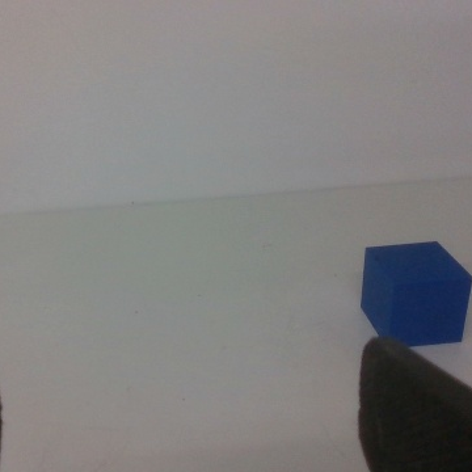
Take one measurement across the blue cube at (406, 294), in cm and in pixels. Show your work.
Actual span ≈ 7.1 cm
Edges: (362, 294), (470, 294)
Apparent span = 470 − 362 = 108 px
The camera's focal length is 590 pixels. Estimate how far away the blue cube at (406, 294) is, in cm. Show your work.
Depth = focal length × actual span / apparent span = 590 × 7.1 / 108 = 38.8 cm
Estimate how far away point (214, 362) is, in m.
0.40
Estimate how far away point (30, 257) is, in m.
0.57
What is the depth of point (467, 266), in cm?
48.4
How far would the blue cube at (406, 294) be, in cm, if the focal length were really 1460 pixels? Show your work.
Depth = focal length × actual span / apparent span = 1460 × 7.1 / 108 = 96.0 cm
